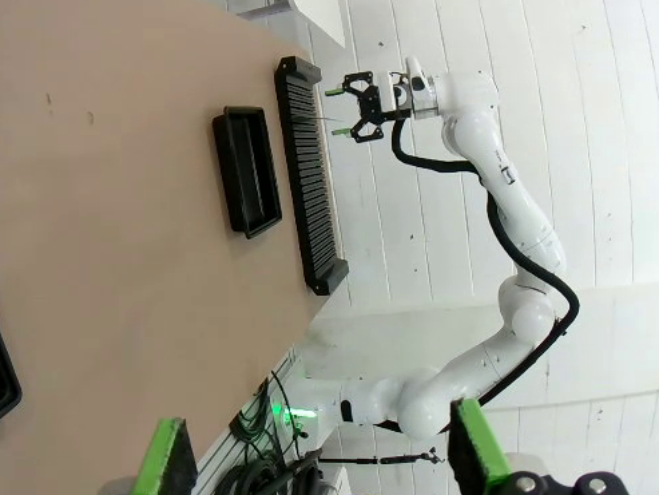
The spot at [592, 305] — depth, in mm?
Around 1929 millimetres.
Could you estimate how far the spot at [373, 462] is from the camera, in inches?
About 89.4 inches from the camera.
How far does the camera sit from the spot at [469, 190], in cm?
Around 202.6 centimetres.
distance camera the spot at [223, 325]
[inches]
Depth: 25.3 inches.
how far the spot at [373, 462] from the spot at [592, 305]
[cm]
They're about 130.8 centimetres apart.
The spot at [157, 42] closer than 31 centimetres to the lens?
nope
